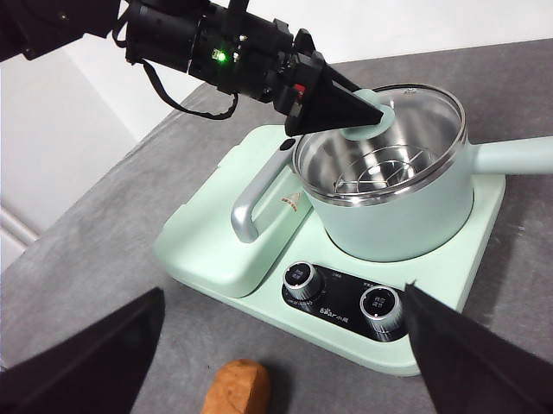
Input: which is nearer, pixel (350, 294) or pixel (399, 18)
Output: pixel (350, 294)
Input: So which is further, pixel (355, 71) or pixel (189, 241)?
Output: pixel (355, 71)
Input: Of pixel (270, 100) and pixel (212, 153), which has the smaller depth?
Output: pixel (270, 100)
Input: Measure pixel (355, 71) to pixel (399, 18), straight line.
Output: 0.121 metres
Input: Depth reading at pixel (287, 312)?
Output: 0.377 metres
